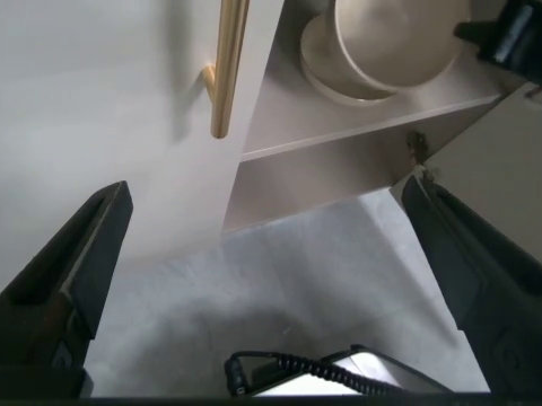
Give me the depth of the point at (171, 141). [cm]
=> The point at (171, 141) sits about 28.1 cm away.
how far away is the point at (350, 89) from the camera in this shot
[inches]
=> The depth is 17.1 in.
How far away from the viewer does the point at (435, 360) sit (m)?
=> 0.767 m.
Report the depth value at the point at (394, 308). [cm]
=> Around 78.4 cm.
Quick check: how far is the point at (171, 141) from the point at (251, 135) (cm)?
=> Straight line: 13.2 cm.
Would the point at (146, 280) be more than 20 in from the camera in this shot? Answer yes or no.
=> Yes
